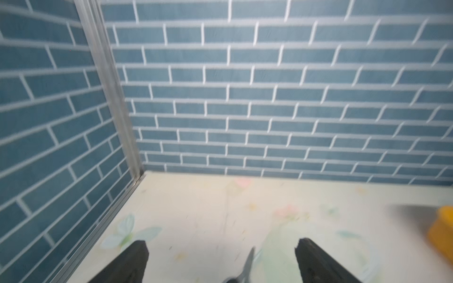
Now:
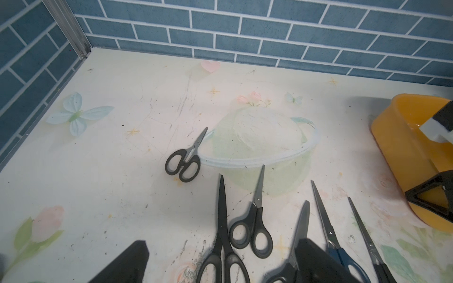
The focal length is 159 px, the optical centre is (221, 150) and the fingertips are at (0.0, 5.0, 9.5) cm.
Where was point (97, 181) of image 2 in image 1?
out of view
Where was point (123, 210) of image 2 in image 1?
out of view
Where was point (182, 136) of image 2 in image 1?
[230, 259]
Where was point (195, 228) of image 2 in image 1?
out of view
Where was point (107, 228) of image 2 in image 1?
out of view
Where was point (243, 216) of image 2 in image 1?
out of view
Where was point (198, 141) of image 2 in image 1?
[248, 266]
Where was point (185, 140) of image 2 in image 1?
[234, 265]
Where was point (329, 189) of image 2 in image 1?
out of view
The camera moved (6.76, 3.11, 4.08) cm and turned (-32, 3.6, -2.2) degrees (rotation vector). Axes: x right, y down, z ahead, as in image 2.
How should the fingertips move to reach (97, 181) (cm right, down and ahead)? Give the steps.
In image 1: out of view, so can't triangulate
Depth ≈ 25.6 cm
Right of the camera ≈ -20.1 cm
Down from the camera ≈ 4.7 cm
From the fingertips = (right, down, depth) - fingertips = (-20.1, 4.7, 25.6) - (0.0, 5.0, 9.5) = (-20.1, -0.3, 16.1) cm
Is that point where the fingertips would close? no
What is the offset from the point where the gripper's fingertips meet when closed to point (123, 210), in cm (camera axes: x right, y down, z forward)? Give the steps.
In image 1: out of view, so can't triangulate
Depth ≈ 23.8 cm
Right of the camera ≈ -14.7 cm
Down from the camera ≈ 8.4 cm
From the fingertips = (right, down, depth) - fingertips = (-14.7, 8.4, 23.8) - (0.0, 5.0, 9.5) = (-14.7, 3.4, 14.3) cm
Is that point where the fingertips would close? no
